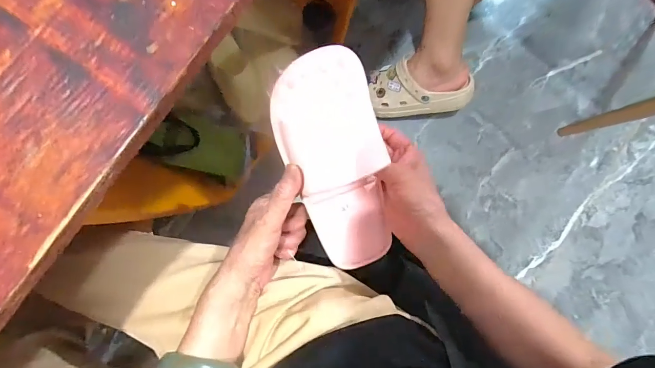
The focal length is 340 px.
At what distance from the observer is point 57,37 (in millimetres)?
177

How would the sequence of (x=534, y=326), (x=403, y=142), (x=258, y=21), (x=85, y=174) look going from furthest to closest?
(x=258, y=21) > (x=403, y=142) > (x=534, y=326) > (x=85, y=174)

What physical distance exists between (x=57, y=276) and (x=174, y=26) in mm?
366

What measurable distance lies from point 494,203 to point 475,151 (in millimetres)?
138

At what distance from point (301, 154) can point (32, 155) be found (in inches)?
7.46

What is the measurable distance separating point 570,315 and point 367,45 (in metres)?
0.87

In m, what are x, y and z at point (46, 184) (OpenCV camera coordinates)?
(-0.142, 0.000, 0.174)

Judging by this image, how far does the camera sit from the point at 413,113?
0.76m

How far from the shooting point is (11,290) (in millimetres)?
172

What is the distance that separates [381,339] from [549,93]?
84.5cm

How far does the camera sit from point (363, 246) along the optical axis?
387 millimetres

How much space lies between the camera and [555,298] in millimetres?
863

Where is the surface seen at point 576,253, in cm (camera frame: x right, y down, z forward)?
(62.3, 17.5, 86.2)

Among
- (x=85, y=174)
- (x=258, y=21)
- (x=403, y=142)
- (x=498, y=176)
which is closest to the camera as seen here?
(x=85, y=174)

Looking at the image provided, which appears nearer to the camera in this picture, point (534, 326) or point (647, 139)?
point (534, 326)

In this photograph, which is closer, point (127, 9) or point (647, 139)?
point (127, 9)

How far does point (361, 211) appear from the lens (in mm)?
372

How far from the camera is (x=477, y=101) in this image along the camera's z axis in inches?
34.07

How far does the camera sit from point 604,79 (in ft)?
2.94

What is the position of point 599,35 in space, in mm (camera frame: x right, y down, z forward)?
(721, -395, 913)

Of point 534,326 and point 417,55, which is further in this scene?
point 417,55

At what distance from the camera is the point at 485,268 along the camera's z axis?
1.039ft

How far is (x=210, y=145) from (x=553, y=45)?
914mm
